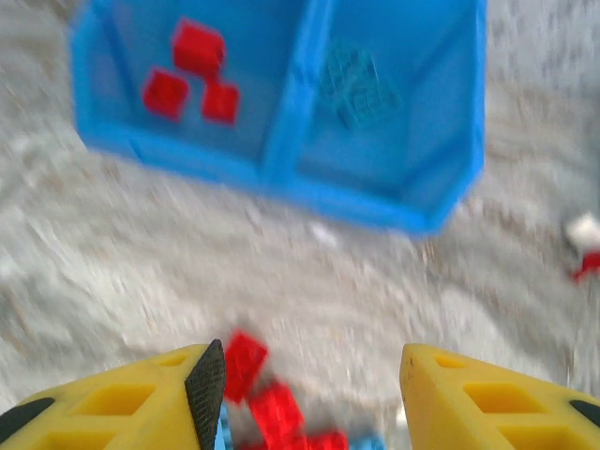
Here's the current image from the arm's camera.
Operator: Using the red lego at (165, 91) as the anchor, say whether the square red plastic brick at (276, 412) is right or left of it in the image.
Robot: Right
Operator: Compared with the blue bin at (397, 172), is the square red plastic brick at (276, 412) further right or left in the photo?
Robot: Left
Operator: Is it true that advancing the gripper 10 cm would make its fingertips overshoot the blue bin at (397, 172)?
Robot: No
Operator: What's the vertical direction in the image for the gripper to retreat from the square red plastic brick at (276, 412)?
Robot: Up
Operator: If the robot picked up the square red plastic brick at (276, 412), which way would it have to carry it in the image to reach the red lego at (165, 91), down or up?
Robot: Up
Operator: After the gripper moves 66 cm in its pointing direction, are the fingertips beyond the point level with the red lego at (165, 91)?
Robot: Yes
